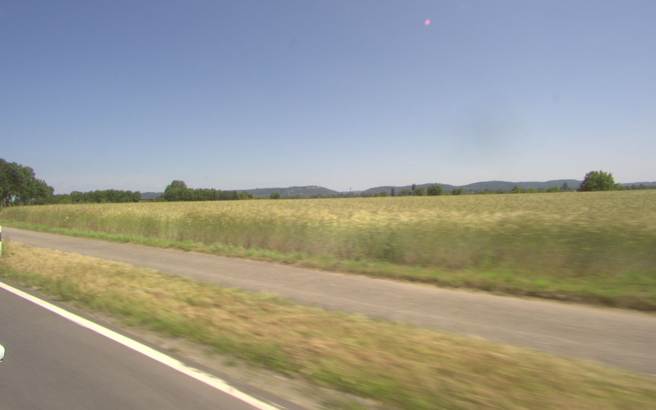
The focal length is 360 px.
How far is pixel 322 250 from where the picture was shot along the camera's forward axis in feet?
37.2

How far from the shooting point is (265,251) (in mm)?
10725

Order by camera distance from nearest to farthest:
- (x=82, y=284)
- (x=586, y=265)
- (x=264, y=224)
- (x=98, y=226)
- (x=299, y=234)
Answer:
1. (x=82, y=284)
2. (x=586, y=265)
3. (x=299, y=234)
4. (x=264, y=224)
5. (x=98, y=226)

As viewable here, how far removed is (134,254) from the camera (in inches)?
447

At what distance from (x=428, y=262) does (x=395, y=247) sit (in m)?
1.24

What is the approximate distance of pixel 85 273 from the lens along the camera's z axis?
763cm

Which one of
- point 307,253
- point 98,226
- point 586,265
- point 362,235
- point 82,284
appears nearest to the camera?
point 82,284

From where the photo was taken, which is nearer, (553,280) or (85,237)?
(553,280)

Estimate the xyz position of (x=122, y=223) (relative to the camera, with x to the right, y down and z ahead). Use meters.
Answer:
(-10.95, 0.93, 19.24)

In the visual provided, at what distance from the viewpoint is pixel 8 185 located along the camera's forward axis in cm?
6267

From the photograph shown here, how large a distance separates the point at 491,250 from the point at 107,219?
2064 centimetres

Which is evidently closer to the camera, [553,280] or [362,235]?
[553,280]

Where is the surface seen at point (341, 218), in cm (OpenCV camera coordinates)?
(48, 44, 1272)

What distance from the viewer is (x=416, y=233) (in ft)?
32.5

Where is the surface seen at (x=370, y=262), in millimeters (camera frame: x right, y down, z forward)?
(1051, 1371, 8954)

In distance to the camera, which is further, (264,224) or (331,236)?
(264,224)

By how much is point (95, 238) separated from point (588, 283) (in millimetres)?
18678

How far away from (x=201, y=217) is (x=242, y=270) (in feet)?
24.5

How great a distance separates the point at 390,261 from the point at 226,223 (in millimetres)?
7650

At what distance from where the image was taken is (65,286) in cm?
615

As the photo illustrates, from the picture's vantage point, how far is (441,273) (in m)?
7.85

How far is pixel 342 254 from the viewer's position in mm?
11024

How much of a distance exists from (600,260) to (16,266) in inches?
514
